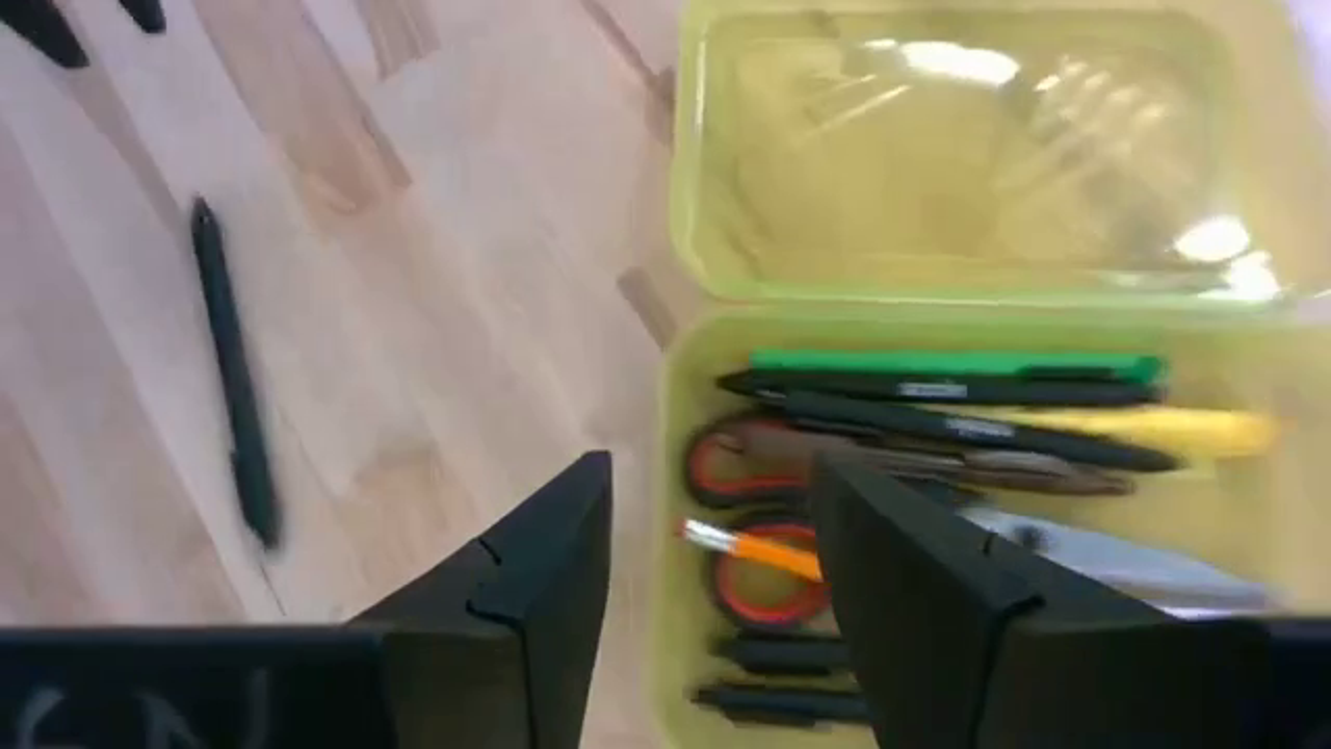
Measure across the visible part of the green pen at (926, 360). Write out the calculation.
Physical size: about 14.3 cm
Opposite edges: (751, 354), (1165, 370)
Size in the image = sqrt((1165 - 751)^2 + (370 - 354)^2) = 414 px
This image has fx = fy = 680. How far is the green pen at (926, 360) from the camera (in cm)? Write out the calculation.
Distance = focal length * physical size / size in the image = 680 * 14.3 / 414 = 23.5 cm
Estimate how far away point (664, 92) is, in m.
0.28
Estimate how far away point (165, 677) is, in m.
0.03
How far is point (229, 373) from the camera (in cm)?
25.8
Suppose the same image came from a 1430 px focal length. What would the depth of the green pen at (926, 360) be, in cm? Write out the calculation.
Distance = focal length * physical size / size in the image = 1430 * 14.3 / 414 = 49.4 cm
